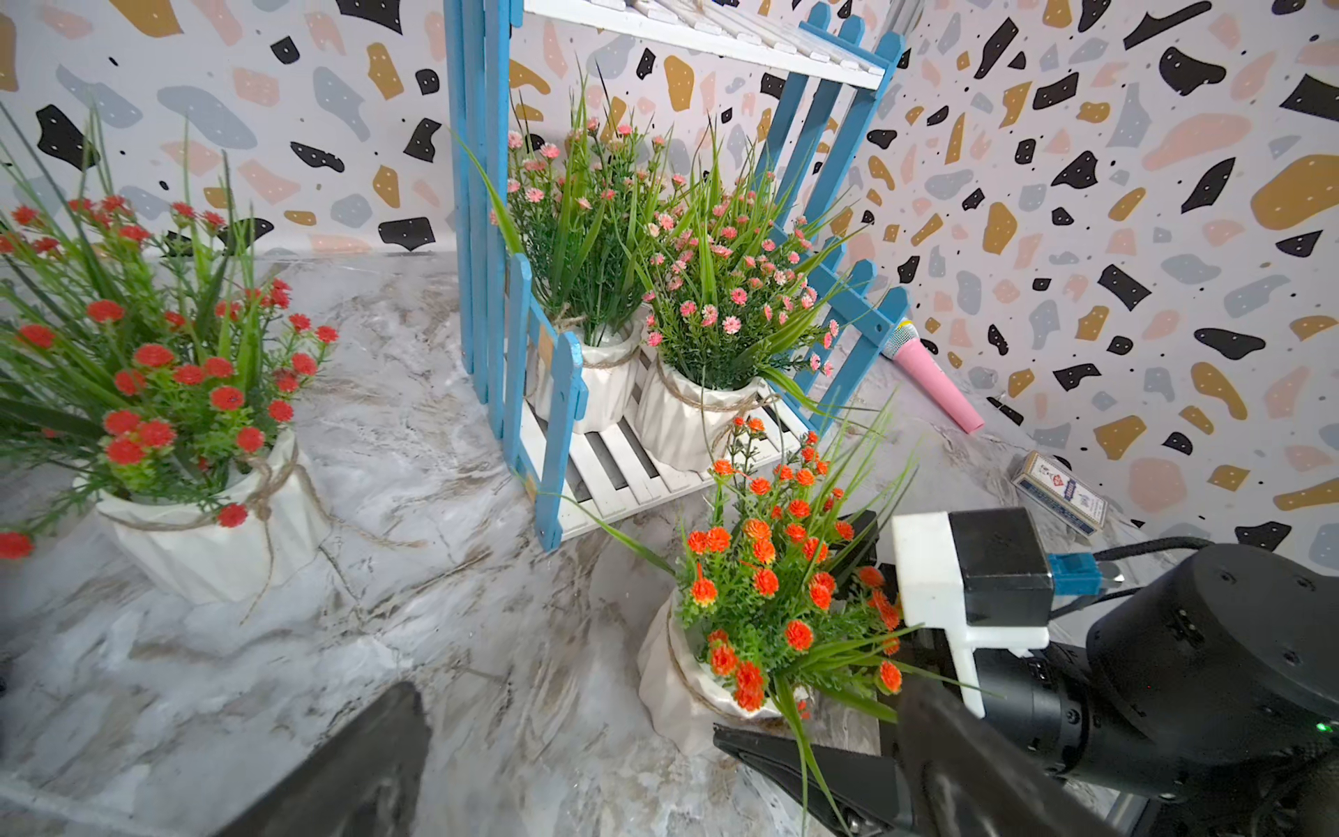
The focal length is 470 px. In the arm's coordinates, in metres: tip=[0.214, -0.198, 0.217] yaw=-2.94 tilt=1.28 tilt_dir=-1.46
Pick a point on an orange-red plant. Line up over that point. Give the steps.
Orange-red plant: pixel (767, 579)
Spot straight below the gripper: below the image
Error right in the image ≈ 0.060 m
Error up in the image ≈ 0.065 m
Image right, in the arm's axes = (cos(yaw), sin(yaw)) = (cos(-2.94), sin(-2.94)) = (-0.980, -0.200)
Image up, in the arm's axes = (-sin(yaw), cos(yaw)) = (0.200, -0.980)
Move = error right × image right + error up × image up = 0.060 × (-0.980, -0.200) + 0.065 × (0.200, -0.980) = (-0.046, -0.076) m
New position = tip + move = (0.214, -0.198) + (-0.046, -0.076) = (0.168, -0.274) m
Length of the move = √((-0.046)² + (-0.076)²) = 0.089 m
Lined up before moving (within 0.02 m)? 0.089 ≥ 0.02, so no
